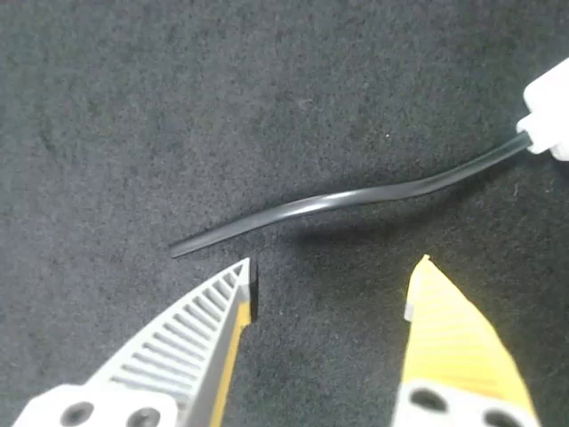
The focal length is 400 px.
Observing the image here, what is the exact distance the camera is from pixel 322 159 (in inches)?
5.41

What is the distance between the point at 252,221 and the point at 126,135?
5.3 cm

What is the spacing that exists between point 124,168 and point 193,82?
39 millimetres

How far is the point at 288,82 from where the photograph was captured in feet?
0.44

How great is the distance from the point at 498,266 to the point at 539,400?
2.05 inches

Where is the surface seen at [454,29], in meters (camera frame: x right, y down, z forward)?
(0.058, -0.057, 0.130)

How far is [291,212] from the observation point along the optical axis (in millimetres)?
139

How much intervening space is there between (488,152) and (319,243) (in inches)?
2.45

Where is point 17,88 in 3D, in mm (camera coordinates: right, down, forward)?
(-90, -42, 142)

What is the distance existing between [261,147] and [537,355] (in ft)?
0.39

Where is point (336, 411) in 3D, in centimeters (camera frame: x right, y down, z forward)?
(2.3, 7.4, 14.9)

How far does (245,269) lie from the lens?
11.8 cm

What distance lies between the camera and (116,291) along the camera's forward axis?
0.489 ft

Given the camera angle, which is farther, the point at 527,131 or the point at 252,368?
the point at 252,368

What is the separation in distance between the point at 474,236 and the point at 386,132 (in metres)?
0.05

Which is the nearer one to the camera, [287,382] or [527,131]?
[527,131]

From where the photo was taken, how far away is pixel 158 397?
0.07 metres

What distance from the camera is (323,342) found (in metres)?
0.15

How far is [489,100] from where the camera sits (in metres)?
0.13

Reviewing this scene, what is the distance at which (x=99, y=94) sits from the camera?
14.0 centimetres
